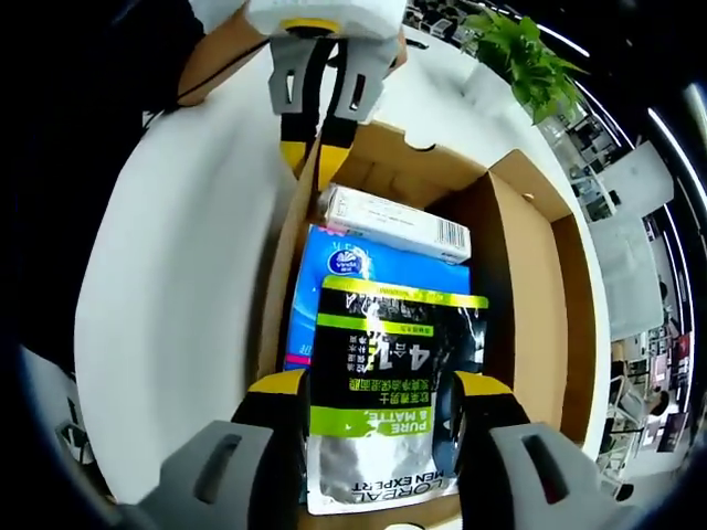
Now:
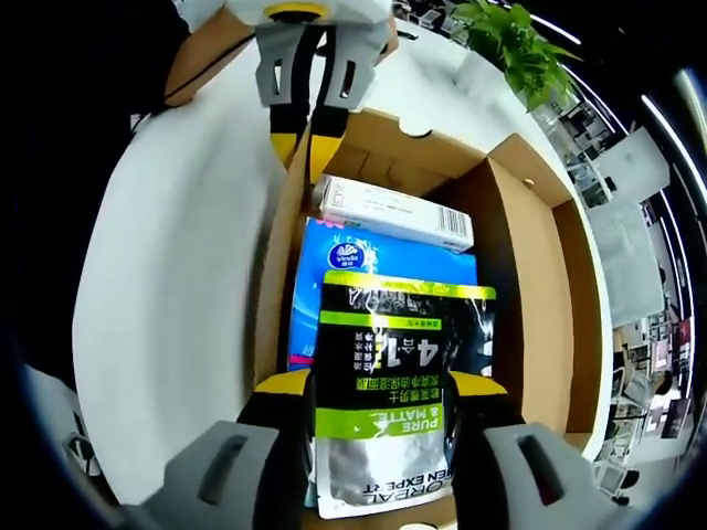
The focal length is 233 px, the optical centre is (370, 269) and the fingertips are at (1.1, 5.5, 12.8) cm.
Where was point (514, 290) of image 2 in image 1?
[507, 301]
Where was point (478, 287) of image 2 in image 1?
[471, 296]
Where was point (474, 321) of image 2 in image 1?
[466, 329]
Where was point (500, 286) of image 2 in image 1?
[494, 296]
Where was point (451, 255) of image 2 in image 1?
[446, 266]
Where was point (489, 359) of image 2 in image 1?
[480, 366]
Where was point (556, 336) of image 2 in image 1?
[549, 347]
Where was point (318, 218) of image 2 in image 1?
[321, 225]
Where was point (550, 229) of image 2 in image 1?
[548, 242]
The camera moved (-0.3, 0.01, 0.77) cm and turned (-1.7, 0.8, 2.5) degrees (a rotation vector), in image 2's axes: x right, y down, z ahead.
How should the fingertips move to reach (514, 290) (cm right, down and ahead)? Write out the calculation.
Same point in image 1: (507, 301)
Lens distortion: too large to triangulate
Estimated depth ~ 14.3 cm
Right of the camera ~ 10.3 cm
Down from the camera ~ 1.5 cm
Offset = (right, down, depth) - fingertips = (10.3, 1.5, 14.3) - (1.1, 5.5, 12.8) = (9.2, -4.0, 1.5) cm
If I closed now, would that point be between the fingertips? no
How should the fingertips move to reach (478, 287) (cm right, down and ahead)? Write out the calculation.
Same point in image 1: (471, 296)
Lens distortion: small
Without the rotation = (471, 296) rotated by (1.7, -0.8, -2.5) degrees = (468, 285)
Parallax in x = 468 - 478 = -10 px
Pixels from centre = 468 - 370 = 98 px
Depth = (focal length * move right - pixels from centre * move ahead) / parallax = (233 * (-0.3) - 98 * 0.77) / (-10) = (-69.9 - 75.46) / (-10) = -145.36 / (-10) = 14.5 cm
Right of the camera ~ 7.3 cm
Down from the camera ~ 1.2 cm
Offset = (right, down, depth) - fingertips = (7.3, 1.2, 14.5) - (1.1, 5.5, 12.8) = (6.2, -4.3, 1.7) cm
If I closed now, would that point be between the fingertips? no
